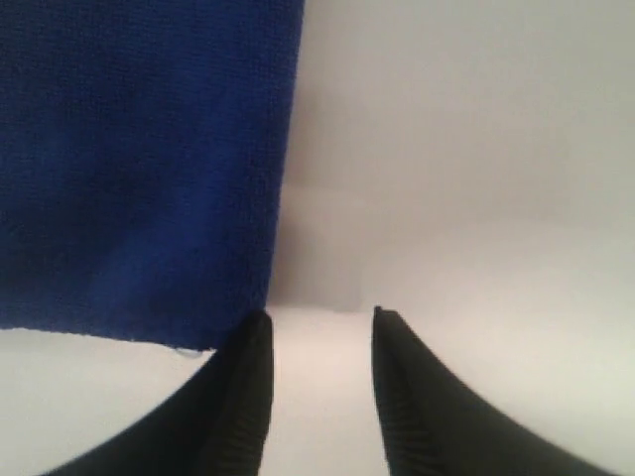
[INFO] distance the surface at (444,317) to the surface at (78,32) (centimetres): 12.1
[INFO] est. distance the surface at (29,290) to the surface at (437,272) (centimetres): 10.7
[INFO] range to the surface at (437,272) (centimetres): 14.0
[INFO] the surface at (186,115) distance from the surface at (428,197) (centimetres): 6.8
[INFO] range to the surface at (444,317) (centimetres): 14.3
[INFO] camera range to the surface at (186,115) (centimetres): 11.9
[INFO] lens-to-surface at (78,32) distance (centimetres): 11.5
